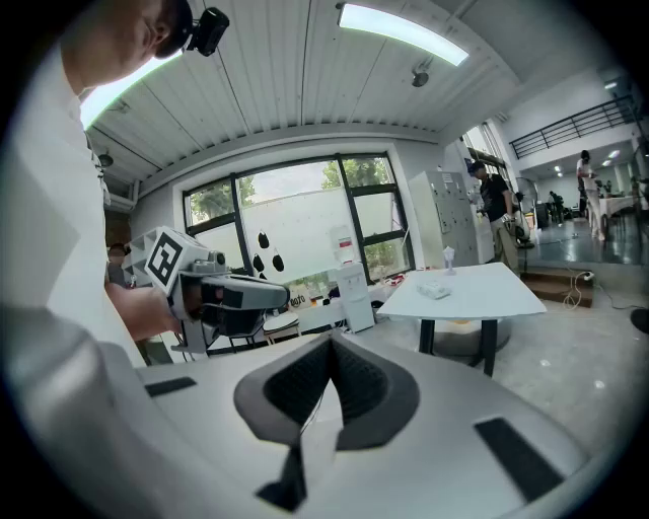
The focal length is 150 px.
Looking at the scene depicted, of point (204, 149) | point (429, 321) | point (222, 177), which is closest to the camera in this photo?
point (429, 321)

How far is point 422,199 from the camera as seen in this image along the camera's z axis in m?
1.969

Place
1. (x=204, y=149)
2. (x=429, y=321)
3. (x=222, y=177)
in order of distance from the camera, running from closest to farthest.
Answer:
1. (x=429, y=321)
2. (x=204, y=149)
3. (x=222, y=177)

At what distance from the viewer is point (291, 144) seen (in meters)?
1.872

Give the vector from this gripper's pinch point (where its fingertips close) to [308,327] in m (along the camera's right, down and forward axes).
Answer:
(-0.272, 0.889, 1.828)

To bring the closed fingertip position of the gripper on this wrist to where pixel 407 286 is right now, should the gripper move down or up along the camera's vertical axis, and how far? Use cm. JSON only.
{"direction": "down", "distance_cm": 13.4}

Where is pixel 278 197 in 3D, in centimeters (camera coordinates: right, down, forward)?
(-79.1, -93.8, 220.4)

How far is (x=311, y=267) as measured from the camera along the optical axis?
2296mm

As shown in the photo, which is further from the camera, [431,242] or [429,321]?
[431,242]

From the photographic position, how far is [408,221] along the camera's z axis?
7.944 ft

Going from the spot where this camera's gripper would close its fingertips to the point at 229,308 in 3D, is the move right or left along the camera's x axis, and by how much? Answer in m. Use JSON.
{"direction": "left", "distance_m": 0.116}

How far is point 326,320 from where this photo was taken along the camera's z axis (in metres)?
1.970

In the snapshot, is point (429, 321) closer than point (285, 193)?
Yes

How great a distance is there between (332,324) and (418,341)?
3.507ft

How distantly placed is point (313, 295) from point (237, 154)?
7.670 ft

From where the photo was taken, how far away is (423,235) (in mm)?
2142

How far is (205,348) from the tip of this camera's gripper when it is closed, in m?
0.195

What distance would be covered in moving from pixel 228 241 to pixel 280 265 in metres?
0.887

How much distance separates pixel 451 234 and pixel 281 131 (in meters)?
2.822

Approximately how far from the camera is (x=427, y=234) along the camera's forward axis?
6.749 ft

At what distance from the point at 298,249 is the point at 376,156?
7.097 ft

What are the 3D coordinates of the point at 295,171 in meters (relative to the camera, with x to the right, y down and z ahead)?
(-0.546, -1.383, 2.235)

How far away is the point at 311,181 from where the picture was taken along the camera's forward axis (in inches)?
89.74

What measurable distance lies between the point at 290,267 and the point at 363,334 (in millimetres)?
1378

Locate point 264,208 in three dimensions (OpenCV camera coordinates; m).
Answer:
(-1.000, -0.758, 2.171)

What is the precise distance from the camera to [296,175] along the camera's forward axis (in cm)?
224.0

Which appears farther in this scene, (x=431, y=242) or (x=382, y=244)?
(x=382, y=244)
